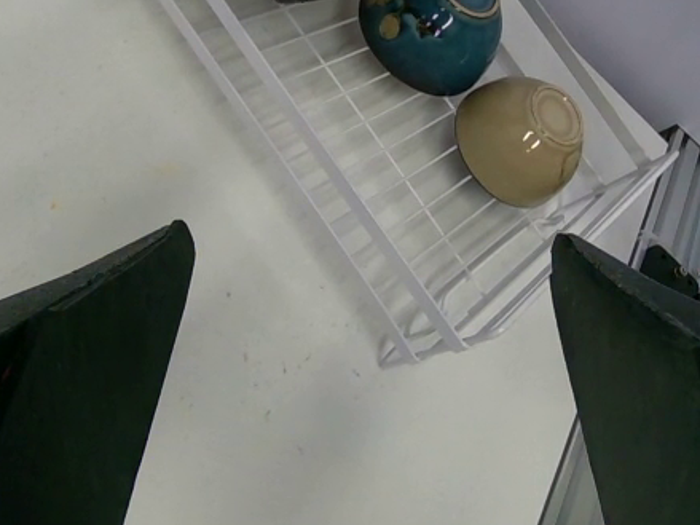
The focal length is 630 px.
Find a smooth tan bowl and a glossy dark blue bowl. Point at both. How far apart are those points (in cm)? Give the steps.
Smooth tan bowl: pixel (519, 130), depth ≈ 47.2 cm
Glossy dark blue bowl: pixel (434, 23), depth ≈ 46.5 cm
Difference across the image ≈ 10.2 cm
Depth difference = 47.2 - 46.5 = 0.7 cm
Total distance = sqrt(difference across the image^2 + depth difference^2) = sqrt(10.2^2 + 0.7^2) = 10.2 cm
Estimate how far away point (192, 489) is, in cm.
35.5
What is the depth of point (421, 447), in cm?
43.5
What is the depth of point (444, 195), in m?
0.521
